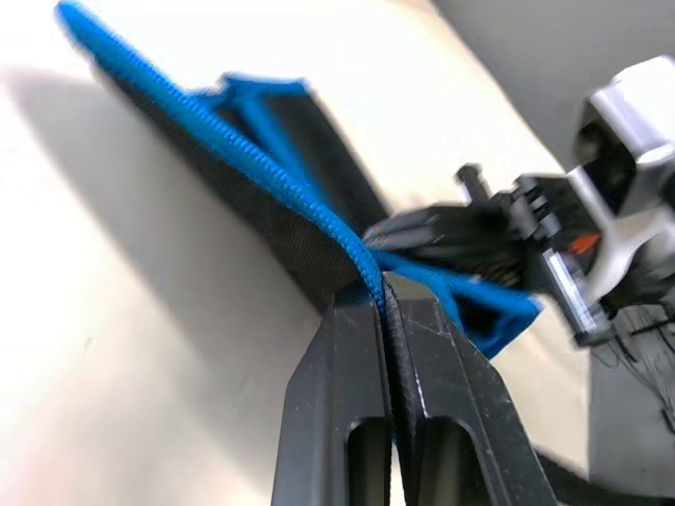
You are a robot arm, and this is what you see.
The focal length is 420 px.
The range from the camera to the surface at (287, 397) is 0.065 meters.
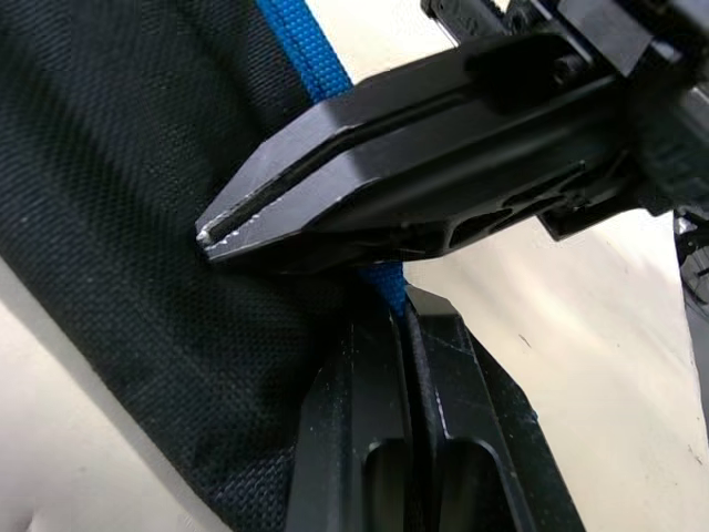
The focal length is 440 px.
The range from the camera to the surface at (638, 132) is 0.074 meters.
